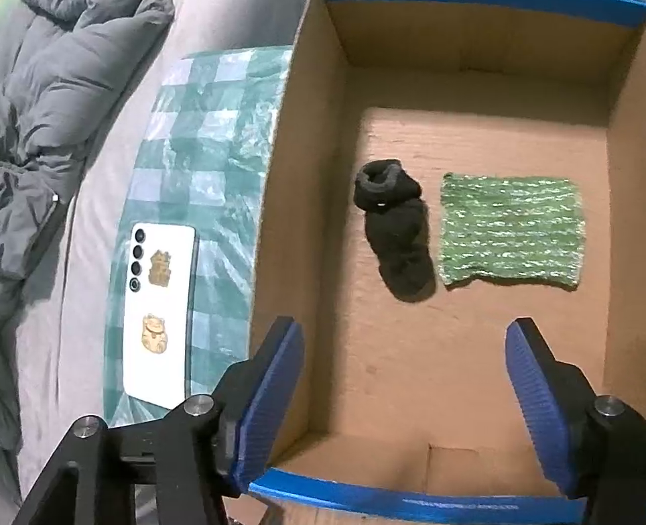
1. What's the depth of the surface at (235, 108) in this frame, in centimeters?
34 cm
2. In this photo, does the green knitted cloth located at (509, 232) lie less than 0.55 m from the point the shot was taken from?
yes
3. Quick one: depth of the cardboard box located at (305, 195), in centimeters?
26 cm
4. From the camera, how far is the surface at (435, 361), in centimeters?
28 cm
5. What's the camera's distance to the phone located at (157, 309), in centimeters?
34 cm
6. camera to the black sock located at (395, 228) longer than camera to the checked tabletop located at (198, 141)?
no
